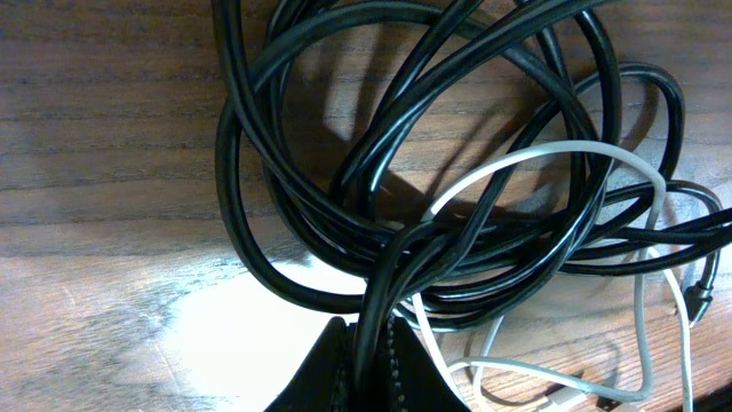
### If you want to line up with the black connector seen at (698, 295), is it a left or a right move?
right

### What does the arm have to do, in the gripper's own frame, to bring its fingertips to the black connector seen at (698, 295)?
Right: 176 mm, down: 56 mm, forward: 84 mm.

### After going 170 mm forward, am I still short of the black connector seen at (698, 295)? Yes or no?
No.

